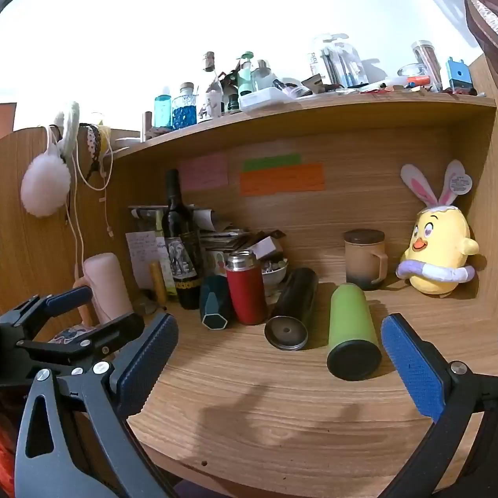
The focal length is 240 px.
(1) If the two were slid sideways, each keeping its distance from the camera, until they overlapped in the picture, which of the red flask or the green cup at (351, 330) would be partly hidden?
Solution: the red flask
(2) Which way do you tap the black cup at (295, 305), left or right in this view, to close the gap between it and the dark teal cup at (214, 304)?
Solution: left
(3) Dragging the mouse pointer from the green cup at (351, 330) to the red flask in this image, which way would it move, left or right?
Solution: left
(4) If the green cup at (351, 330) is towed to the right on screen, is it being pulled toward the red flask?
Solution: no
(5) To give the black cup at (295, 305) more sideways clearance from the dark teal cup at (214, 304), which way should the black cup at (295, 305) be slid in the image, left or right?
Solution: right
